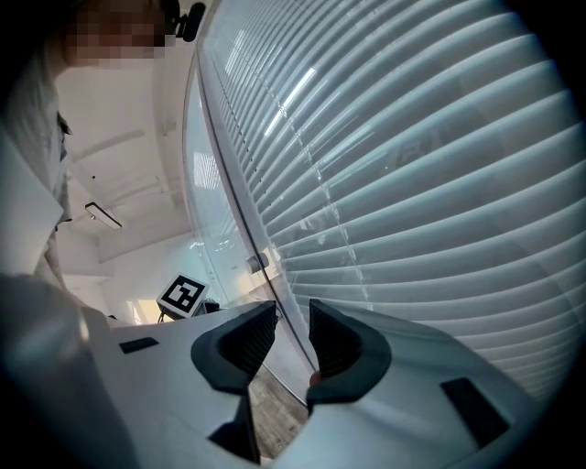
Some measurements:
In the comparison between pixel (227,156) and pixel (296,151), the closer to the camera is pixel (296,151).
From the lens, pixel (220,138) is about 0.263m away.
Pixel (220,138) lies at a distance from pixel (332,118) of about 0.280m.
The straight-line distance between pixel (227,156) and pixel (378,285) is 0.345m.
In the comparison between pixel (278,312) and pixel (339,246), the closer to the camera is pixel (339,246).
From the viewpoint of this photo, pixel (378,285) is 0.122m away.
